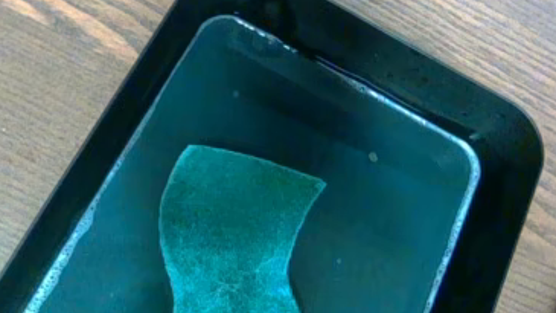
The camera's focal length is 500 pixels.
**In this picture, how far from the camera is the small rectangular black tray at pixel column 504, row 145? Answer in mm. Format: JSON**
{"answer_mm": 262}

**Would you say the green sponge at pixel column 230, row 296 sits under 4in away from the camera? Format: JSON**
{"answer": false}

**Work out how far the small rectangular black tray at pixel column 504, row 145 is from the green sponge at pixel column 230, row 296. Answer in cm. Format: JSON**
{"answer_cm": 15.9}

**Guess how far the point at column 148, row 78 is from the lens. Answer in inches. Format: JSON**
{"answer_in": 9.0}

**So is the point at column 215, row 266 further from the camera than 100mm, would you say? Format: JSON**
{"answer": true}

